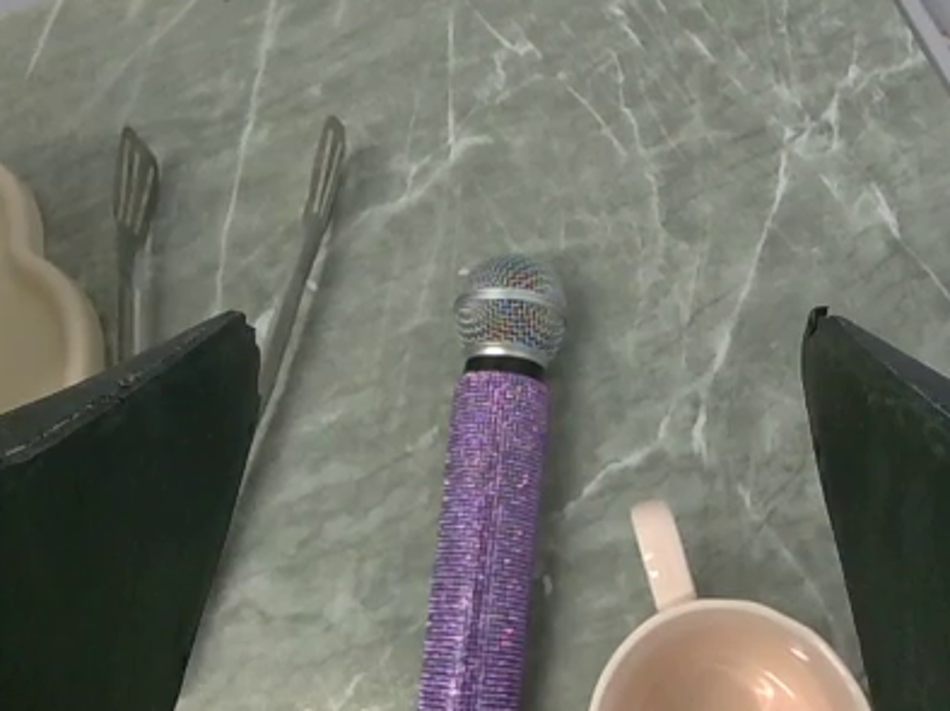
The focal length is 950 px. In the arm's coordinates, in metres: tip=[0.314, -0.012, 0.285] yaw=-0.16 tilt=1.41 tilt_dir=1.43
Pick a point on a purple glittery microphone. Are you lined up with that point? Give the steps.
Purple glittery microphone: at (509, 307)
Spot straight below the gripper: (646, 607)
Gap right in the picture ≈ -0.051 m
Gap up in the picture ≈ 0.113 m
Picture right, in the arm's axes = (cos(yaw), sin(yaw)) = (cos(-0.16), sin(-0.16)) = (0.987, -0.159)
Picture up, in the arm's axes = (-sin(yaw), cos(yaw)) = (0.159, 0.987)
Move = gap right × picture right + gap up × picture up = -0.051 × (0.987, -0.159) + 0.113 × (0.159, 0.987) = (-0.032, 0.120) m
Target = tip + move = (0.314, -0.012) + (-0.032, 0.120) = (0.282, 0.108) m
Length of the move = √((-0.032)² + 0.120²) = 0.124 m
Lined up (within 0.02 m)? 0.124 ≥ 0.02, so no
